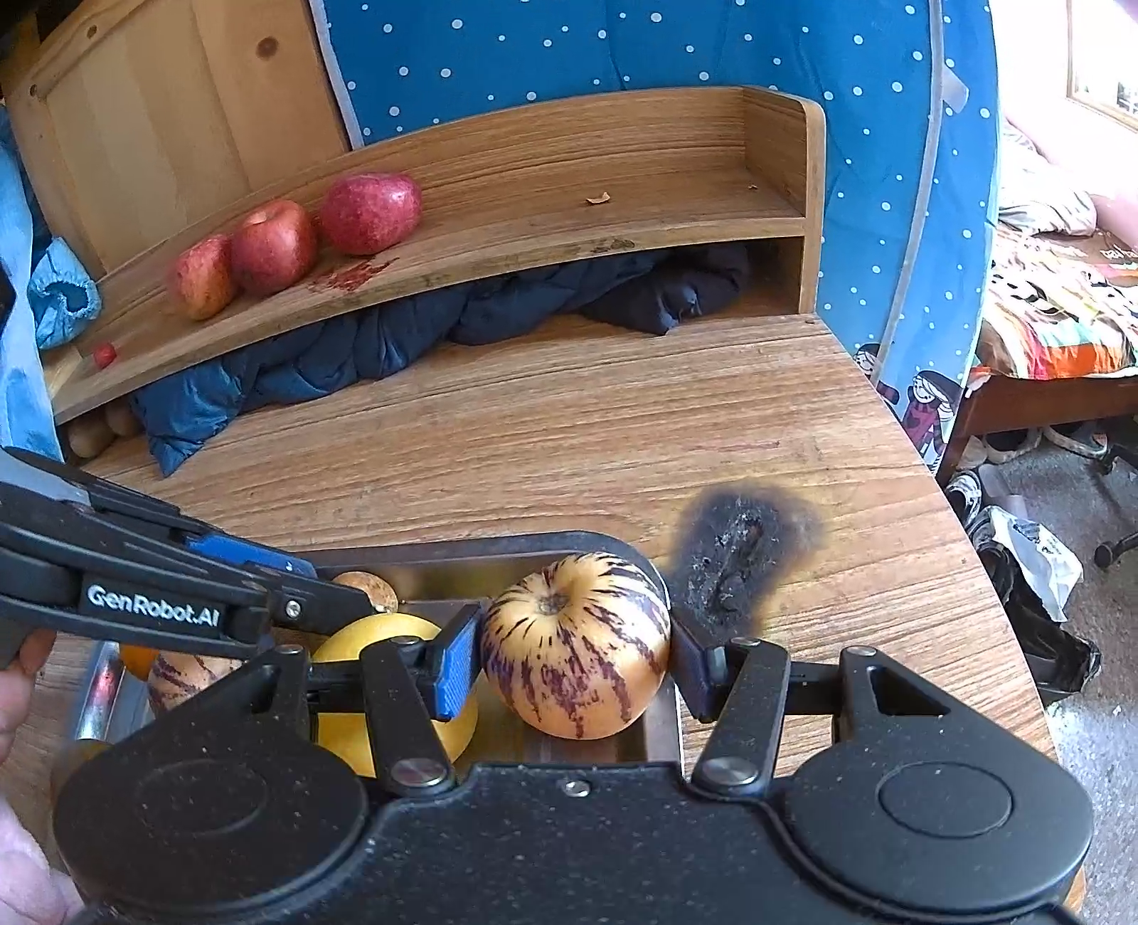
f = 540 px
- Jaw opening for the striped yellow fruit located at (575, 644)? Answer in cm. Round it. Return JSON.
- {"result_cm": 4}
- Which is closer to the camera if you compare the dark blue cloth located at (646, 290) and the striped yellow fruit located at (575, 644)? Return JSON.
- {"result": "striped yellow fruit"}
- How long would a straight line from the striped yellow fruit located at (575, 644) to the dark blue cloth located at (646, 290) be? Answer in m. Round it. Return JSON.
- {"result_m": 0.26}
